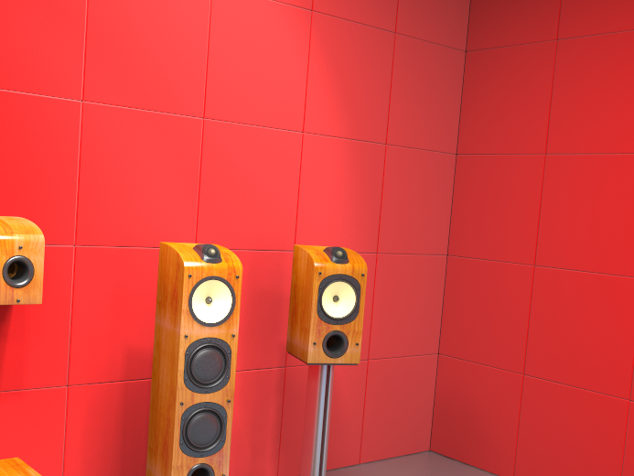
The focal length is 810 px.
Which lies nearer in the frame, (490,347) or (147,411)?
(147,411)

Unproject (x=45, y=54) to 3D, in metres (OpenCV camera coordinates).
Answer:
(-0.90, -0.61, 2.67)

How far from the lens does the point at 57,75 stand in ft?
8.85

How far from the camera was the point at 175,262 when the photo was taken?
2.56m

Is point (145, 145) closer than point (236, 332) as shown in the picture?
No

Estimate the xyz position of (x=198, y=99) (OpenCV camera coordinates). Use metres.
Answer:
(-0.45, -0.52, 3.08)

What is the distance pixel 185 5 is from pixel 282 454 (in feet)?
6.21

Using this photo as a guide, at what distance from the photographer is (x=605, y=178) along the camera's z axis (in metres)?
3.51

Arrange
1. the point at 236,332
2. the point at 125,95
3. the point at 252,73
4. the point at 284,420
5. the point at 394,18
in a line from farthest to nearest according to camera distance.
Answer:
the point at 394,18, the point at 284,420, the point at 252,73, the point at 125,95, the point at 236,332

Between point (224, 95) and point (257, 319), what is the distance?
0.91 m

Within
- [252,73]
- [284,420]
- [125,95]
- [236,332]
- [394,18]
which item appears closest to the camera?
[236,332]

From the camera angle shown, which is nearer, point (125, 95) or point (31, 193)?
point (31, 193)

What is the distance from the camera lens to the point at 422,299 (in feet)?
13.2

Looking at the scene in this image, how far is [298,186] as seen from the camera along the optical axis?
3437mm

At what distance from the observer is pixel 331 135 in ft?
11.6

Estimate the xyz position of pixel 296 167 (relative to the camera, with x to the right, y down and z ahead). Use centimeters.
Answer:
(-9, -29, 342)

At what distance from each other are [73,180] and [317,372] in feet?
3.62

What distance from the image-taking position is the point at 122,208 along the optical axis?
2.89 meters

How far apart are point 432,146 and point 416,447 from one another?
149 cm

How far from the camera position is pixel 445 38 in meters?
3.97

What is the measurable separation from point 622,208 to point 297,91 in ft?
4.66

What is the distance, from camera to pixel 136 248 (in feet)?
9.66

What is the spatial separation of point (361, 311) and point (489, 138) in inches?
56.1
